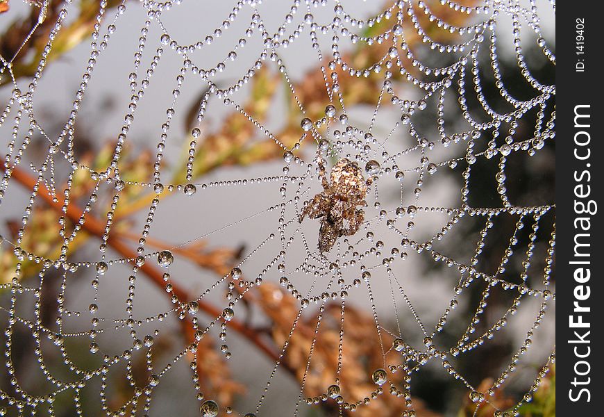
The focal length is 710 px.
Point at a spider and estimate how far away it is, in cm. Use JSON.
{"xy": [338, 202], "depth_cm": 9.0}
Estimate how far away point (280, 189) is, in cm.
9.7
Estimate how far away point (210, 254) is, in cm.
9.7
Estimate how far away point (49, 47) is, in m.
0.08
